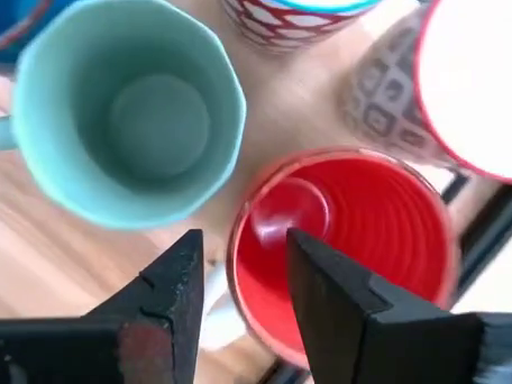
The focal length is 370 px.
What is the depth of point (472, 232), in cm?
27.3
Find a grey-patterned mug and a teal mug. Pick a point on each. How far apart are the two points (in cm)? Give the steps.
Grey-patterned mug: pixel (451, 96), depth: about 13.1 cm
Teal mug: pixel (122, 127), depth: about 23.3 cm
Gap in the image plane: about 14.5 cm
Depth gap = 23.3 - 13.1 = 10.2 cm
Straight-line distance = sqrt(gap in the image plane^2 + depth gap^2) = sqrt(14.5^2 + 10.2^2) = 17.7 cm
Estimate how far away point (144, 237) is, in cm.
28.5
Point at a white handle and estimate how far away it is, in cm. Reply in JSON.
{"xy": [222, 322], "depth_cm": 29.2}
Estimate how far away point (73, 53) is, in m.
0.156
